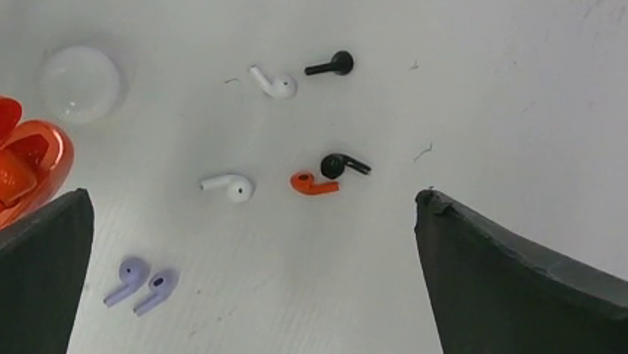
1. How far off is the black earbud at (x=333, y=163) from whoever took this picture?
36.3 cm
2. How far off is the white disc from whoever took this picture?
35.5 cm
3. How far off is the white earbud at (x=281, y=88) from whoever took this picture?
36.9 cm
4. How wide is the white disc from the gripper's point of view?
5.0 cm
